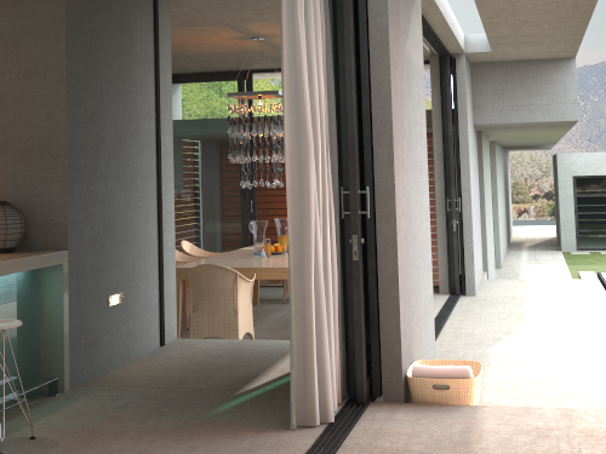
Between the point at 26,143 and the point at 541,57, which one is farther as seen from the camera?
the point at 541,57

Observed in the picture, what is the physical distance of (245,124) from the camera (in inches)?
486

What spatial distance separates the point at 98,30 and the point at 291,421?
10.6ft

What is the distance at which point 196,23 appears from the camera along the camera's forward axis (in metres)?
10.9

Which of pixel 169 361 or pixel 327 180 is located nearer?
pixel 327 180

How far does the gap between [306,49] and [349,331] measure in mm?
1765

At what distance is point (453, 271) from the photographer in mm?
14735

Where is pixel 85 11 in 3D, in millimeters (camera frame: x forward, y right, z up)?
(7297, -1519, 1498)

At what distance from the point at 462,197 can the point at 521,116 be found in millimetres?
1996

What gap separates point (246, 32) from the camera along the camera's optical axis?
38.4 ft

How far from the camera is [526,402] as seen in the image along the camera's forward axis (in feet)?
26.4

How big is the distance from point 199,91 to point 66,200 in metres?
9.33

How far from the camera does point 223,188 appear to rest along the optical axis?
16164 mm

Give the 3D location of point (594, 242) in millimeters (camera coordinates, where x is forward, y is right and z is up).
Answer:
(31184, 8212, -386)

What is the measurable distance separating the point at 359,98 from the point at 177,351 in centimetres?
285

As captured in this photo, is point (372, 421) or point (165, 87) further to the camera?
point (165, 87)

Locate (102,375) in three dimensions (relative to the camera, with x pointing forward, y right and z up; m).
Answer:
(7.57, -1.40, -1.03)

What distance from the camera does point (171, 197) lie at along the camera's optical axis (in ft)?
29.9

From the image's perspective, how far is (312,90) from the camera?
6.10m

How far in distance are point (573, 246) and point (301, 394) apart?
26.3 metres

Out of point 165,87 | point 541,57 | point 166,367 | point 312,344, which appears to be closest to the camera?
point 312,344

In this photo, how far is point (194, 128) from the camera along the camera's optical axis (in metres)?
16.2

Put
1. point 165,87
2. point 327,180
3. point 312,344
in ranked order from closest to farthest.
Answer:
point 312,344
point 327,180
point 165,87
